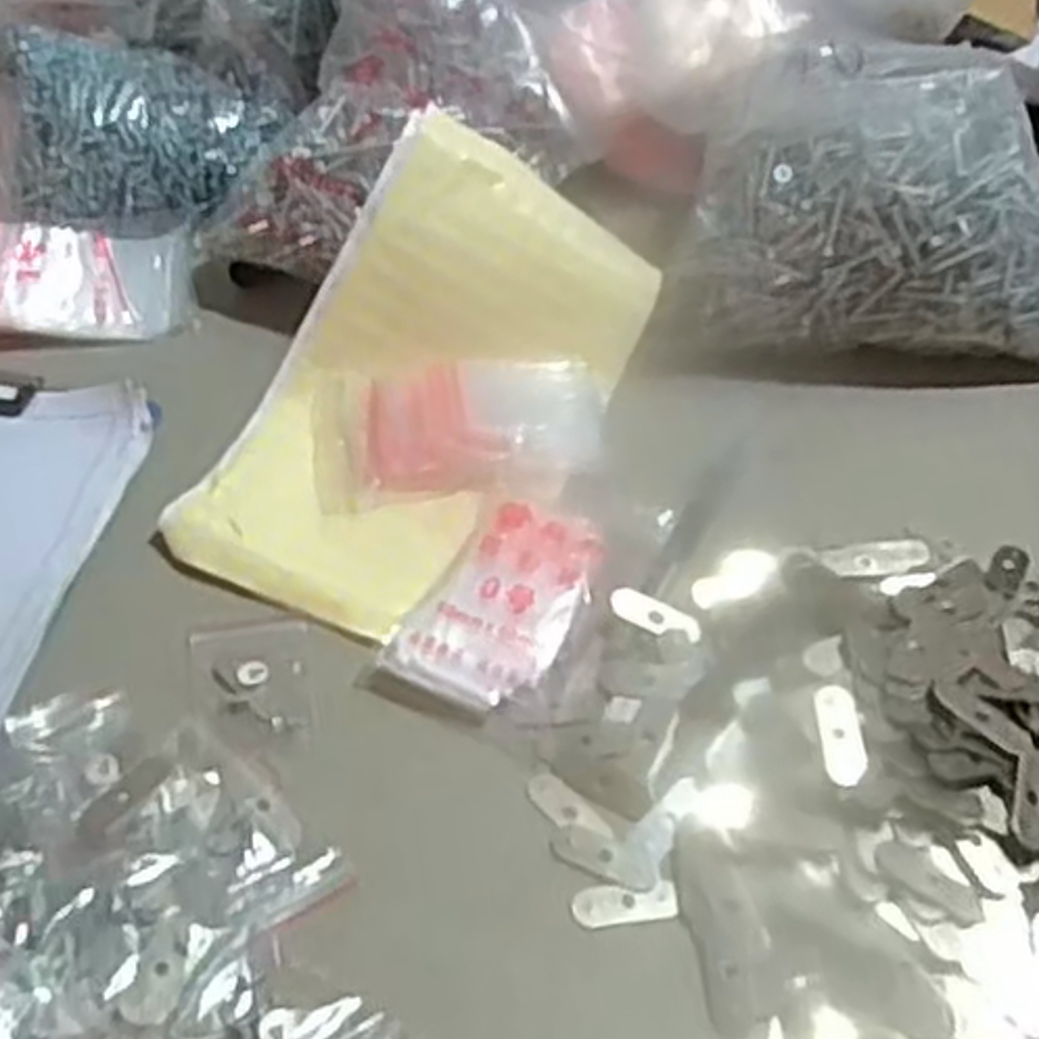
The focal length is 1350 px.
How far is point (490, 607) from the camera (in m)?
0.46
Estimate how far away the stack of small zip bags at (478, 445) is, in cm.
53.3
